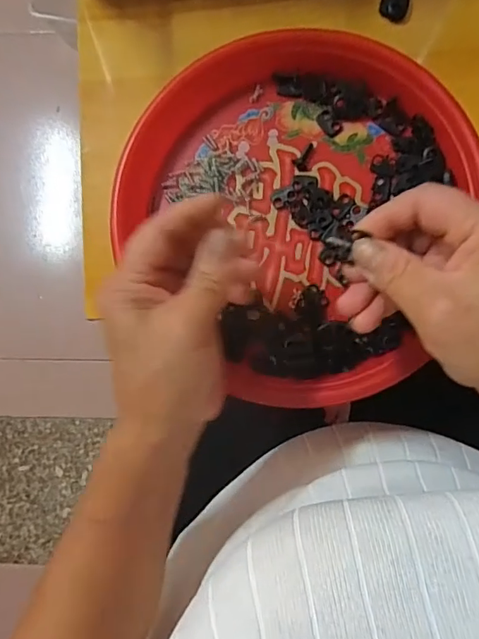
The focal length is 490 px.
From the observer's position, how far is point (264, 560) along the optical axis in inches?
8.13

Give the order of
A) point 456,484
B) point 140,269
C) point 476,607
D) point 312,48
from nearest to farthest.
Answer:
point 476,607
point 140,269
point 456,484
point 312,48

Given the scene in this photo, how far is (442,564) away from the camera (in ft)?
0.626

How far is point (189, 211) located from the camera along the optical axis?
0.247m

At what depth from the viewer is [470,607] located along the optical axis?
17.6 centimetres

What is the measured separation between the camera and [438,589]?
183 millimetres

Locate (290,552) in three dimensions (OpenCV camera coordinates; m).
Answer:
(0.022, 0.098, 0.204)

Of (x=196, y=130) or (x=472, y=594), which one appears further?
(x=196, y=130)

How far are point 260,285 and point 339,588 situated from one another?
0.193m

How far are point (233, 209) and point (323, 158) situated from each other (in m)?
0.071

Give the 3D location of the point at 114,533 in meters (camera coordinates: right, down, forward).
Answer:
(-0.064, 0.109, 0.249)

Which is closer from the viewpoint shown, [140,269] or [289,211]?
[140,269]

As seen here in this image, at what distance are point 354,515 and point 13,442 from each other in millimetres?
796

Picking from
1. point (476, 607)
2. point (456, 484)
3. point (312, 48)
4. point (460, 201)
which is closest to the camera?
point (476, 607)

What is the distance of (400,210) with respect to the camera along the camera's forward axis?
0.229 metres

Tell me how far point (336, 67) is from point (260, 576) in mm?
309

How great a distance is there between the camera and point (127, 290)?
23.4 cm

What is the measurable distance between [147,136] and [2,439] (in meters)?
0.724

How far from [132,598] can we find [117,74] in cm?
45.8

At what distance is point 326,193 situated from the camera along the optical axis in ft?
1.074

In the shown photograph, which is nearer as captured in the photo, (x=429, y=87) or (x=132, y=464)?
(x=132, y=464)

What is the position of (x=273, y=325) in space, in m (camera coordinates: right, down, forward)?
(0.023, 0.004, 0.327)

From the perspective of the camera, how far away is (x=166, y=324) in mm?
223
